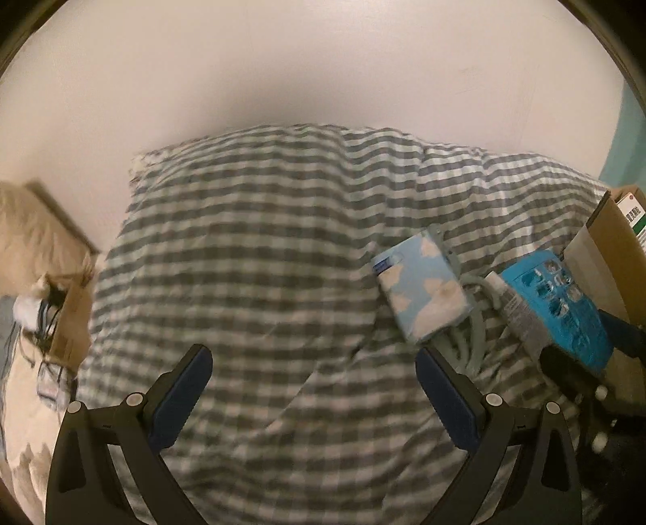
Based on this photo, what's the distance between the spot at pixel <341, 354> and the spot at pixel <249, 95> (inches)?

~11.5 in

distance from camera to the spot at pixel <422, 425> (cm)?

About 12.2 cm.

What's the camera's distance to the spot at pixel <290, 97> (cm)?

About 23.7 cm from the camera.

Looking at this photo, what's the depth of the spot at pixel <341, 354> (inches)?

Close to 6.5 in.

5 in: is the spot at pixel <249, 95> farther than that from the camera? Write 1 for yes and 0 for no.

1

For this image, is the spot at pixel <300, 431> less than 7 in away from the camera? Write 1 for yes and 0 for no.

1

